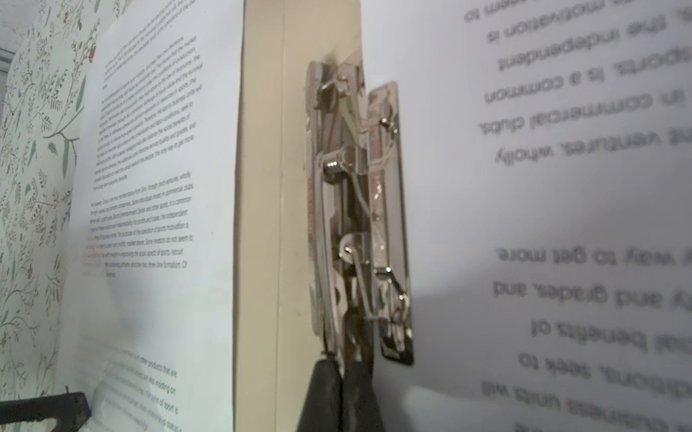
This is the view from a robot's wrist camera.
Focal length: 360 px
farthest of the shiny metal clip near (354, 212) and the spot at (233, 174) = The spot at (233, 174)
more distant: the spot at (437, 26) or the spot at (197, 134) = The spot at (197, 134)
the spot at (15, 221) distance from lens = 40 cm
larger camera distance the spot at (363, 159) or the spot at (631, 281) = The spot at (363, 159)
depth of the spot at (564, 110) = 8 cm
